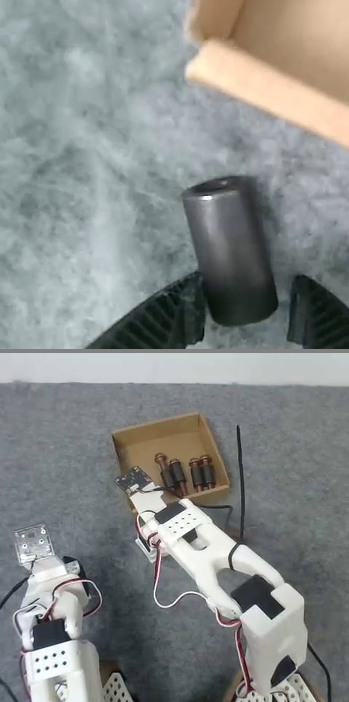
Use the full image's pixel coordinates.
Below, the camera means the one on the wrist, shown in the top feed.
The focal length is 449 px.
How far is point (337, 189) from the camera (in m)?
0.13
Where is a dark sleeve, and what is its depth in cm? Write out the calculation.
Position in the image: (230, 249)
Edges: (215, 178), (250, 323)
Size in the image = √((250 - 215)² + (323 - 178)²) = 149 px
True size ≈ 4.0 cm
Depth = focal length × true size / size in the image = 449 × 4.0 / 149 = 12.1 cm
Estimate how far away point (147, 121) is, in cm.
12.6
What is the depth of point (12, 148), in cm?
12.8
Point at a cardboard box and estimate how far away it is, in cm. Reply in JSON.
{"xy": [348, 126], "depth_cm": 8.2}
